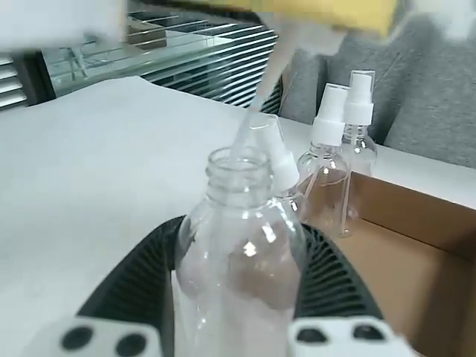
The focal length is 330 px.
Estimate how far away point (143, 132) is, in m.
0.541
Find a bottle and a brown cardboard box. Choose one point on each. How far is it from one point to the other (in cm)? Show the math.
Bottle: at (240, 248), depth ≈ 10.8 cm
Brown cardboard box: at (410, 247), depth ≈ 30.2 cm
Difference in the image plane ≈ 15.5 cm
Depth difference = 30.2 - 10.8 = 19.4 cm
Total distance = √(difference in the image plane² + depth difference²) = √(15.5² + 19.4²) = 24.8 cm
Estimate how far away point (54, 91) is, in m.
0.663
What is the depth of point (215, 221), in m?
0.109
